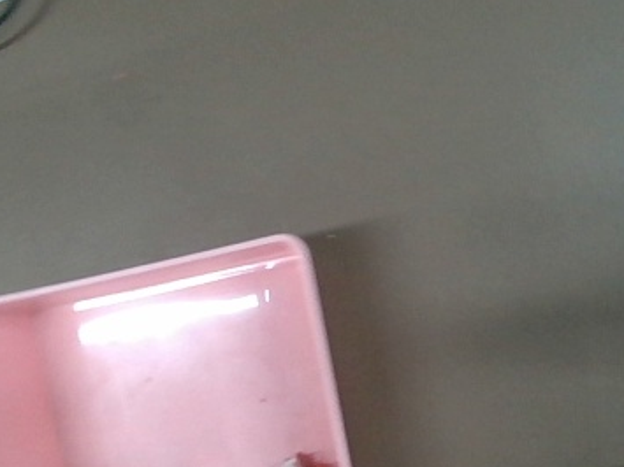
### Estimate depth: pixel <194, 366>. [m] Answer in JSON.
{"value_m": 0.495}

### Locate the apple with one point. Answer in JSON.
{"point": null}

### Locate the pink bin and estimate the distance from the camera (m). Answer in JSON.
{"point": [6, 413], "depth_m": 0.450}

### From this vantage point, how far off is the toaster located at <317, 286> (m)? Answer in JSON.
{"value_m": null}

